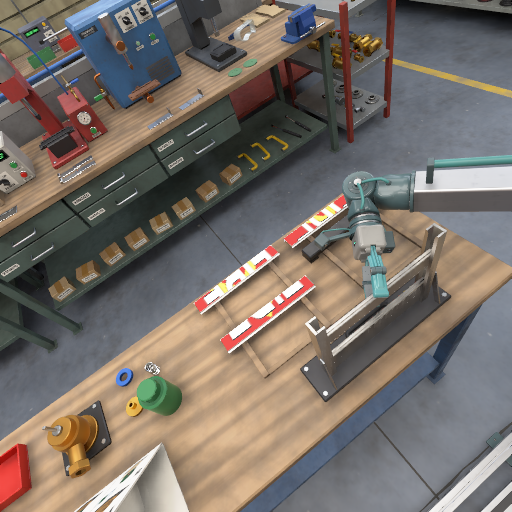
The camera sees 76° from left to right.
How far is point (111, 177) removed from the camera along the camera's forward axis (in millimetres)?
1650

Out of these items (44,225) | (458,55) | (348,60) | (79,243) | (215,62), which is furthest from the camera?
(458,55)

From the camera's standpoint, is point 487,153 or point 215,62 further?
point 487,153

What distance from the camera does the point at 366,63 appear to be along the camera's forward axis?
2.111m

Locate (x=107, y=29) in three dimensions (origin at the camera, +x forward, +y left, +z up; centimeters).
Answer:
(143.8, 65.3, 99.6)

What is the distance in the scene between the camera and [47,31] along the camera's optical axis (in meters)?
3.045

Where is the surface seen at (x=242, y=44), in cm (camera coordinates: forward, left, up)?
(192.7, 8.0, 124.7)

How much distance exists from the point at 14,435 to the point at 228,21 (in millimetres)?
2458

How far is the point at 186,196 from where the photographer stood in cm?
228.6

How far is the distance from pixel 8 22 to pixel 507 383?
15.382 ft

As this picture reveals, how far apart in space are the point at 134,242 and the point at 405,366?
177.2 centimetres

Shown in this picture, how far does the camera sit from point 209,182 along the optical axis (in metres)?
2.191

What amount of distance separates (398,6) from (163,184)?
10.751 feet

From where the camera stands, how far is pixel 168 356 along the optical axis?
876 mm

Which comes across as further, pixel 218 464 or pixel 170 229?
pixel 170 229

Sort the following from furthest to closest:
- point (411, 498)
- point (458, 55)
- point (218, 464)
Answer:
point (458, 55)
point (411, 498)
point (218, 464)

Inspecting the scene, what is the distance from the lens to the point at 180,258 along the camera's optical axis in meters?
2.266

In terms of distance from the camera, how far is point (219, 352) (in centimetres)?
84.3

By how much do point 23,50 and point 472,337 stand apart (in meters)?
4.464

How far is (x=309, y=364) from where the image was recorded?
75.1 centimetres

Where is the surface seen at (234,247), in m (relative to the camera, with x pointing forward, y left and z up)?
(2.188, 0.144, 0.057)

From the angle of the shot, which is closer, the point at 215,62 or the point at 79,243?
the point at 215,62

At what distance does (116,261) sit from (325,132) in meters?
1.855
